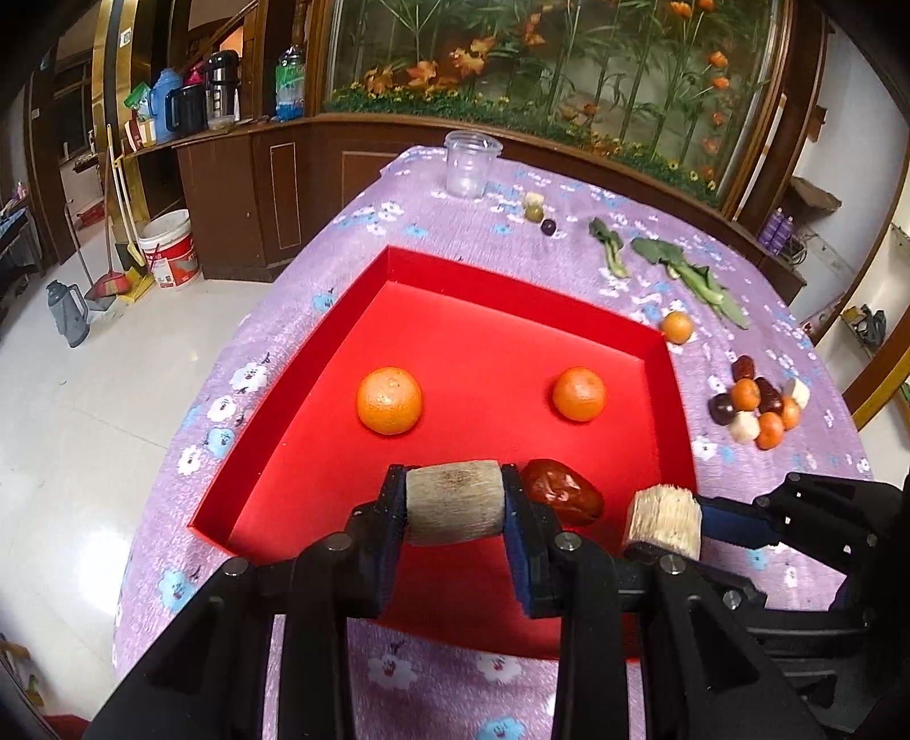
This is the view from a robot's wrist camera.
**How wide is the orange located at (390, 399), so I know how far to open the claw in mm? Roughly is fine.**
34 mm

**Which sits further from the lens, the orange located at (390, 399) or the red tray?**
the red tray

